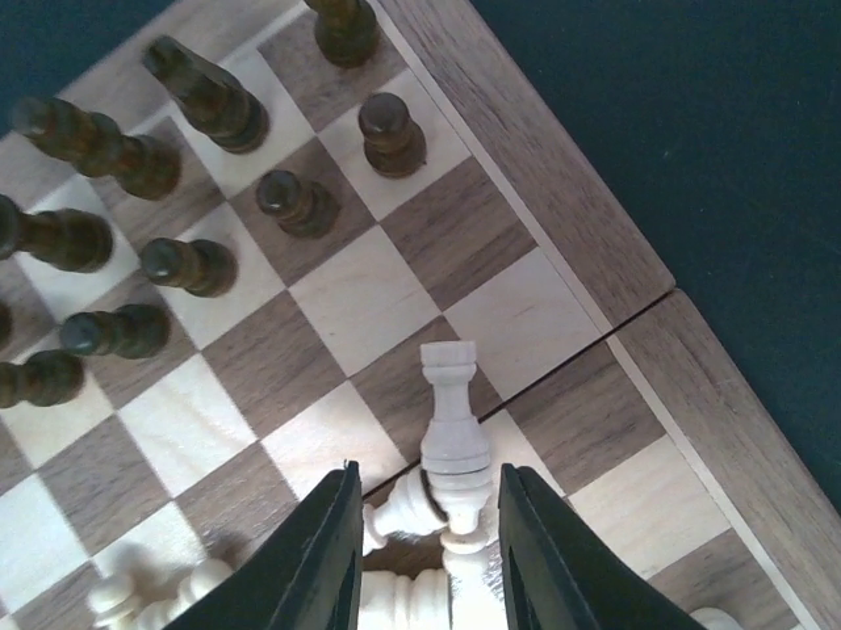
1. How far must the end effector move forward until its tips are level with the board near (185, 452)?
~0.039 meters
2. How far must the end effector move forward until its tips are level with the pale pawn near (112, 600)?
~0.015 meters
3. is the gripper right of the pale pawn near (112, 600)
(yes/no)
yes
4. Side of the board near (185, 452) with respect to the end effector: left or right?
left
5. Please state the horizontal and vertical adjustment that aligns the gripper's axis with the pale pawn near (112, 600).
left by 0.083 meters and down by 0.054 meters
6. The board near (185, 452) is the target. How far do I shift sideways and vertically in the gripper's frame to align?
left by 0.067 meters and down by 0.025 meters
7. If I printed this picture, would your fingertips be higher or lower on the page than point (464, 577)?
higher
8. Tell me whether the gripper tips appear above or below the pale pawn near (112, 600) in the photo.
above
